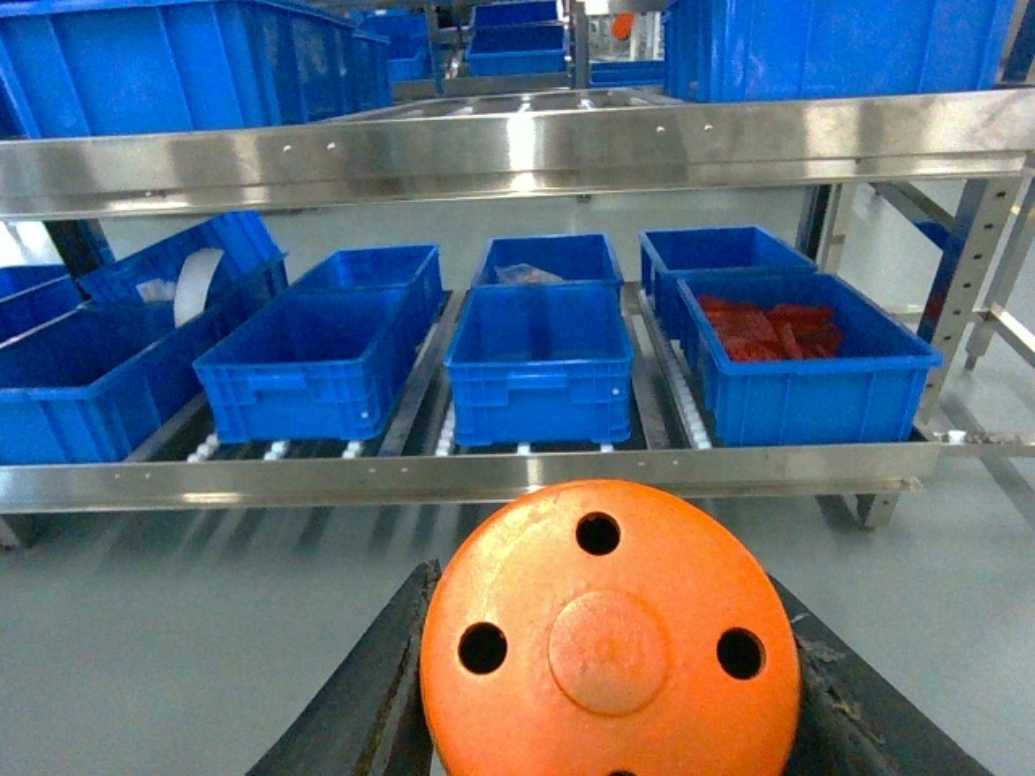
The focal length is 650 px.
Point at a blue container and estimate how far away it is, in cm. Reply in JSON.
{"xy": [561, 395], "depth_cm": 112.8}
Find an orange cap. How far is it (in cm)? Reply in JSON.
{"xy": [608, 637], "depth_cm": 7.0}
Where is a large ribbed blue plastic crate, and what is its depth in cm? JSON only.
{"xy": [88, 65], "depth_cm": 79.9}
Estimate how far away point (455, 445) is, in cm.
123.2
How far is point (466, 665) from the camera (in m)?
0.072
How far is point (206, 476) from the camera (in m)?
1.155
